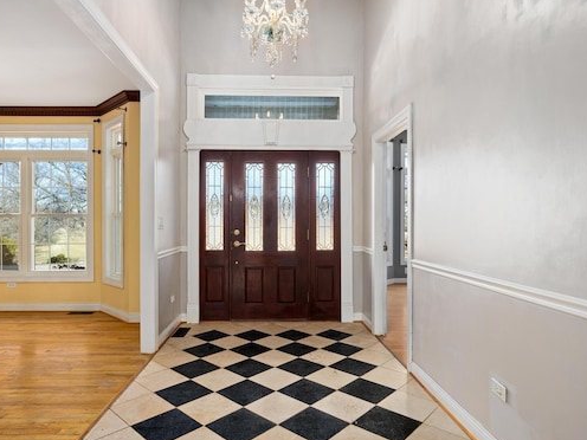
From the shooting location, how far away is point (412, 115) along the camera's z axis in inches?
121

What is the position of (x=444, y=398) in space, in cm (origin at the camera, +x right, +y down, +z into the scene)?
(103, 123, 249)

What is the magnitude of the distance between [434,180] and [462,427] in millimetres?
1643

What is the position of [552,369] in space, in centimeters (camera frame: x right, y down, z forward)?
(113, 66, 161)

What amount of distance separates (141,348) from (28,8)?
312 centimetres

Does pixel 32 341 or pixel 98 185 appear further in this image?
pixel 98 185

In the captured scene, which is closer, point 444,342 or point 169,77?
point 444,342

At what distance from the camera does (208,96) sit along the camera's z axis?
450 centimetres

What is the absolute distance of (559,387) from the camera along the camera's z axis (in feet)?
5.18

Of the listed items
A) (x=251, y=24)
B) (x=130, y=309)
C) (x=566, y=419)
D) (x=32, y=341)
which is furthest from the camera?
(x=130, y=309)

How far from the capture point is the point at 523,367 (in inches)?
70.1

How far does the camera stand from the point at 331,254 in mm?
4553

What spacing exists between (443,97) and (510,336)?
1611 millimetres

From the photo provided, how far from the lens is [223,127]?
4.37 meters

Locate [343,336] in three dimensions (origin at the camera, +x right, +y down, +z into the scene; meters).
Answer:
(0.55, 1.31, 3.98)

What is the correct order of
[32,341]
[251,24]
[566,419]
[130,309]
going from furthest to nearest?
[130,309] > [32,341] > [251,24] > [566,419]

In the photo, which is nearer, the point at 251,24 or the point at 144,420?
the point at 144,420

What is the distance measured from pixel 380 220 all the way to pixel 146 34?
119 inches

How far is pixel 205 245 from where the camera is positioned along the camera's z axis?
441cm

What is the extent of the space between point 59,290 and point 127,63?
3809 millimetres

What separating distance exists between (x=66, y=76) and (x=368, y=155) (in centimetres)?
366

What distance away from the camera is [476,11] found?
219cm

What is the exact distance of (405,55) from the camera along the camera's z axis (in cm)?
323
